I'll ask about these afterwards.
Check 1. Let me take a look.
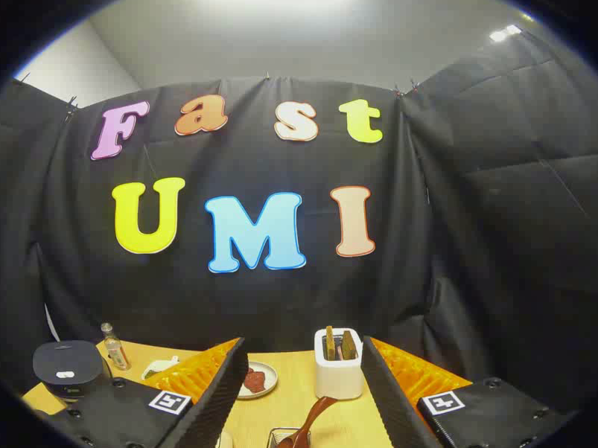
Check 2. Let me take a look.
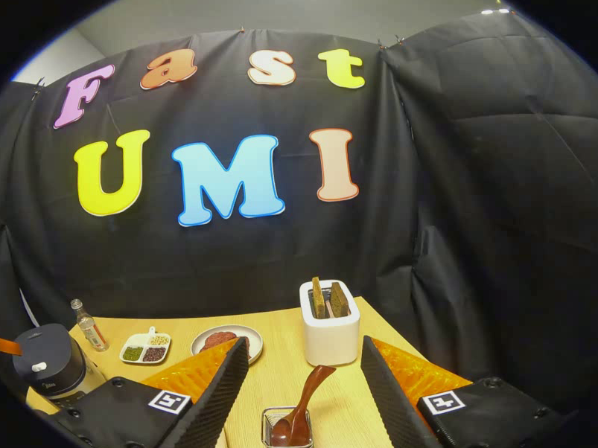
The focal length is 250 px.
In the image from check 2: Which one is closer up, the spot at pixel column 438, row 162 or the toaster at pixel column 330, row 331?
the toaster at pixel column 330, row 331

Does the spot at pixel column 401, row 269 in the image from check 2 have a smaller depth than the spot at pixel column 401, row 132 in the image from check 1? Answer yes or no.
yes

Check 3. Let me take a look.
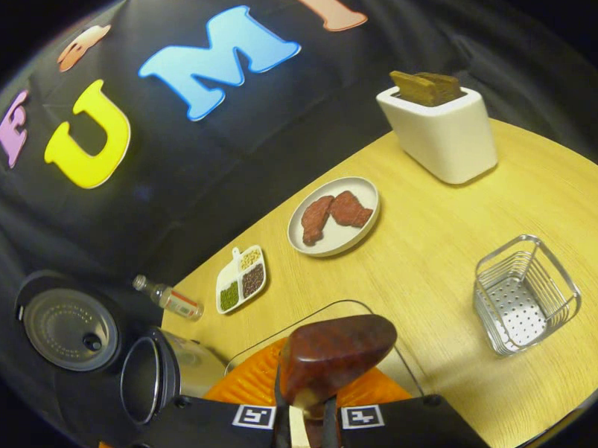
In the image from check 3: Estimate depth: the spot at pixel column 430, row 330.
22.5 cm

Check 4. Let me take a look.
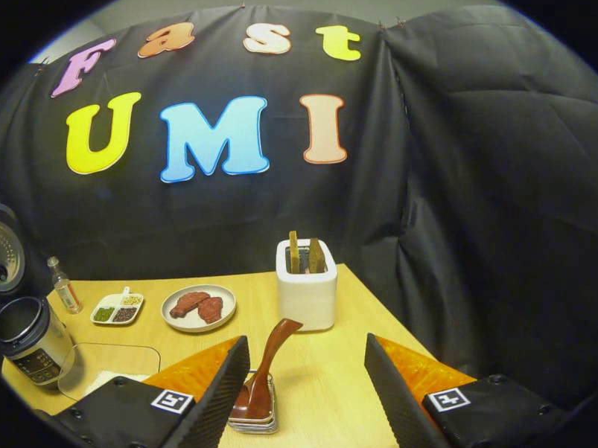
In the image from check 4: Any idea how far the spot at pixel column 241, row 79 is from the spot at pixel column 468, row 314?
125.7 cm

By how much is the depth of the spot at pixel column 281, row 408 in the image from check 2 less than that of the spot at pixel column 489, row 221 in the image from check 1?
39.4 cm

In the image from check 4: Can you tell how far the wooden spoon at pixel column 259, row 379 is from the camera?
23.9 cm

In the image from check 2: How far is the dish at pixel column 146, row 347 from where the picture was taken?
49.9 cm

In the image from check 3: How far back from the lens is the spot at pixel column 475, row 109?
21.6 cm

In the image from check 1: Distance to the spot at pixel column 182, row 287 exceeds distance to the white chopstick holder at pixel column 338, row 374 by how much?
35.1 cm

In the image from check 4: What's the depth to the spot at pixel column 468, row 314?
64.7 cm

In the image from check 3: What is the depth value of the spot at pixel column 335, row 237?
43.8 cm

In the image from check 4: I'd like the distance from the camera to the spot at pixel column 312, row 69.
73.4 cm

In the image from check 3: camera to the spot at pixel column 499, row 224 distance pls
24.7 cm

